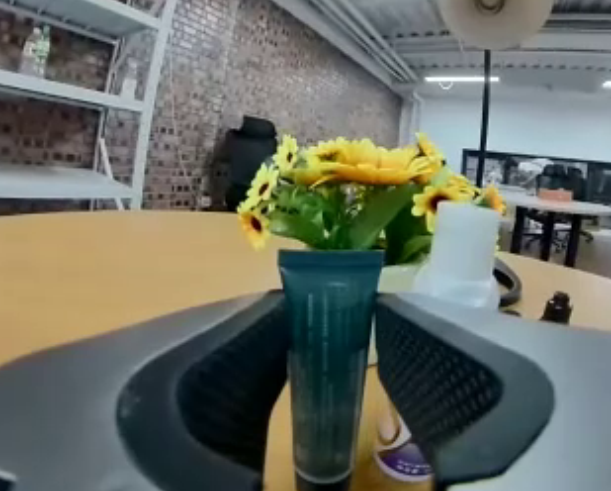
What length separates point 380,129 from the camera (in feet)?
16.295

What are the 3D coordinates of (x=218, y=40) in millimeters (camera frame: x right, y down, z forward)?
(-768, -1637, 2031)

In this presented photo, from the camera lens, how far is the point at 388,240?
8.93 inches

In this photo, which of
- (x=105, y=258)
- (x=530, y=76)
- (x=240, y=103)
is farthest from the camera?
(x=530, y=76)

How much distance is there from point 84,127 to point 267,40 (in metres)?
1.867

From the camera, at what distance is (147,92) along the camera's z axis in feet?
4.065

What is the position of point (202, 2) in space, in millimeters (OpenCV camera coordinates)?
(-875, -1835, 1776)

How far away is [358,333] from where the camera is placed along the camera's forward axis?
0.368 ft

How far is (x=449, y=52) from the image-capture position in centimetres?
354.7

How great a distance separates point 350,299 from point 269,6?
10.429ft

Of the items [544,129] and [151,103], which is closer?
[151,103]

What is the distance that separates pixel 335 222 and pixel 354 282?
0.414 feet

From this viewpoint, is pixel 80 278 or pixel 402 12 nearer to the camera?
pixel 80 278

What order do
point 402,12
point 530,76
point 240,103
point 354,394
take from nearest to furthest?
point 354,394 < point 240,103 < point 402,12 < point 530,76

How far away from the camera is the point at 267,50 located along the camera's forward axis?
247.2cm

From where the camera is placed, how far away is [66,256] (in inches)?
12.24

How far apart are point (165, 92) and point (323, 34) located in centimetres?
222.3

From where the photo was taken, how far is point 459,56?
144.70 inches

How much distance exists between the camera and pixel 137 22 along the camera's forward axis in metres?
1.060

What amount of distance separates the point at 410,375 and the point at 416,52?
504.0 centimetres

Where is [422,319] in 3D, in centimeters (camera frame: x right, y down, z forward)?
(3.4, 2.3, 8.8)

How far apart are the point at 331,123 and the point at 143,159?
9.351 feet

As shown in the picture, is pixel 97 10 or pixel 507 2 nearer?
pixel 507 2
